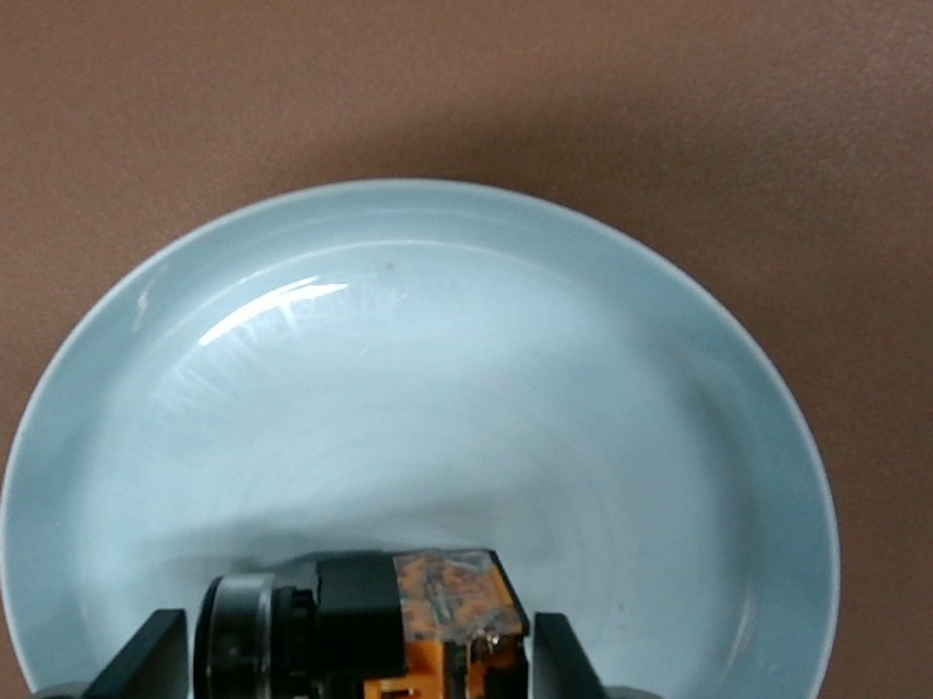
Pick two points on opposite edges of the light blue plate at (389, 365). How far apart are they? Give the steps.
True size ≈ 16.6 cm
Edge pixels: (23, 418), (825, 479)
Size in the image = √((825 - 23)² + (479 - 418)²) = 804 px
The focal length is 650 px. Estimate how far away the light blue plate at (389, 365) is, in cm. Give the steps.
Depth = focal length · true size / size in the image = 650 · 16.6 / 804 = 13.4 cm
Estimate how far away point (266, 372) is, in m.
0.148
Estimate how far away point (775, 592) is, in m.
0.145
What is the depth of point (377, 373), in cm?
14.6
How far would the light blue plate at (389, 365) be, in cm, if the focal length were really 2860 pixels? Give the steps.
Depth = focal length · true size / size in the image = 2860 · 16.6 / 804 = 59.0 cm
